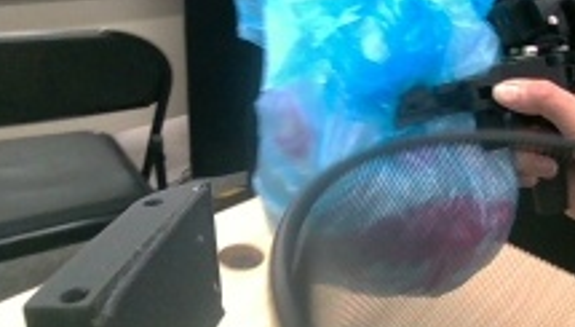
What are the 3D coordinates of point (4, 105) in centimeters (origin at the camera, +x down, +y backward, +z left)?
(-9.1, -100.7, 44.3)

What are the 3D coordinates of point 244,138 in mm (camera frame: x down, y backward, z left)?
(-76, -1816, 121)

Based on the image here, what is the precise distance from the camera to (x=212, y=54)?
65.20 inches

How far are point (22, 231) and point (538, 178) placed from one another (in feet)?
3.149

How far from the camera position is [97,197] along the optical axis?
1180 mm

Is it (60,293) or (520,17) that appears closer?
(60,293)

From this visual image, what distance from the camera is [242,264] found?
0.632 metres

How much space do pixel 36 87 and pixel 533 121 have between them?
0.860 metres

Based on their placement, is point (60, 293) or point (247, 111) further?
point (247, 111)

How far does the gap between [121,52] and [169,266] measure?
990 millimetres

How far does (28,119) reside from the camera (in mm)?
1046

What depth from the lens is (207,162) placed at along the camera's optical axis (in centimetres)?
183.8

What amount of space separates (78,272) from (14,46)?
3.146 ft

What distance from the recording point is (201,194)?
0.098 m

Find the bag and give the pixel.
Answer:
[349, 57]

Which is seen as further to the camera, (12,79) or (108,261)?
(12,79)

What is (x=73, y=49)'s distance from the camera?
0.978 metres

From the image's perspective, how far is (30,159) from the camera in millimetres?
1292
